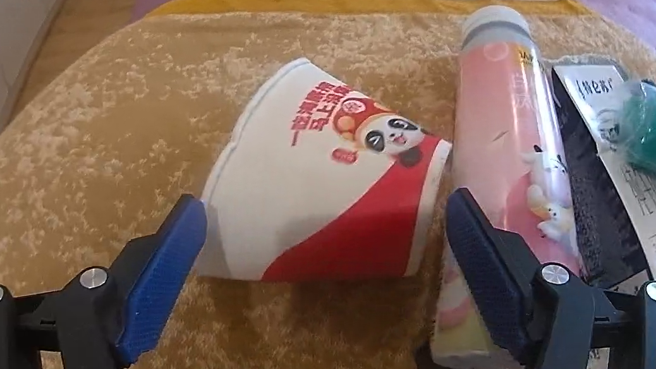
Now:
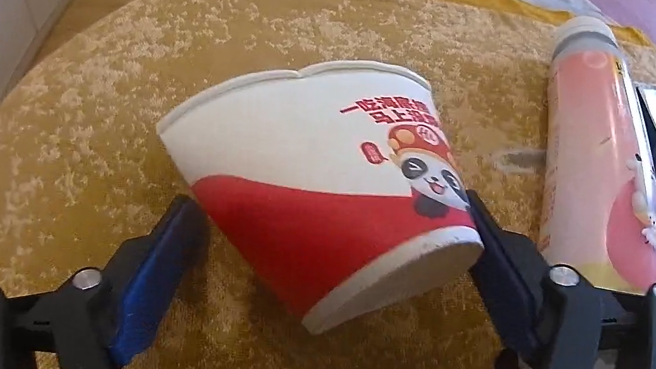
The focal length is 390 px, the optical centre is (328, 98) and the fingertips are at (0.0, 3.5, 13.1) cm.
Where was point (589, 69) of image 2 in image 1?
[489, 62]
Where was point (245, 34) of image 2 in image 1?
[160, 86]
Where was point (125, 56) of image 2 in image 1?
[63, 122]
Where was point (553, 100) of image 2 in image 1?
[458, 98]
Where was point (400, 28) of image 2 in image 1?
[304, 52]
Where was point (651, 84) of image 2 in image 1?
[586, 54]
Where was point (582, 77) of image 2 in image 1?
[482, 72]
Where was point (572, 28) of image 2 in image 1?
[476, 20]
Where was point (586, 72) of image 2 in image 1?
[486, 66]
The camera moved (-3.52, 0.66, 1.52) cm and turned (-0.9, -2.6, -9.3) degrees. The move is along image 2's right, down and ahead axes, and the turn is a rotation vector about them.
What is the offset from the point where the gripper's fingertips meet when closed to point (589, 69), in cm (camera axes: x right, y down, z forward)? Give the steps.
Match in image 1: (489, 62)
Lens distortion: too large to triangulate
Depth by eye ~ 14.3 cm
Right of the camera ~ 11.4 cm
Down from the camera ~ -1.3 cm
Offset = (right, down, depth) - fingertips = (11.4, -1.3, 14.3) - (0.0, 3.5, 13.1) = (11.4, -4.8, 1.2) cm
Would the fingertips close on that exact spot? no
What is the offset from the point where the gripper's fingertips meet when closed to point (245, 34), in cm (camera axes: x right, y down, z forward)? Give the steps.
Match in image 1: (160, 86)
Lens distortion: too large to triangulate
Depth by eye ~ 16.8 cm
Right of the camera = (x - centre x) * depth / focal length = (245 - 328) * 16.8 / 390 = -3.6 cm
Down from the camera = (y - centre y) * depth / focal length = (34 - 98) * 16.8 / 390 = -2.8 cm
Offset = (right, down, depth) - fingertips = (-3.6, -2.8, 16.8) - (0.0, 3.5, 13.1) = (-3.6, -6.3, 3.7) cm
Would the fingertips close on that exact spot? no
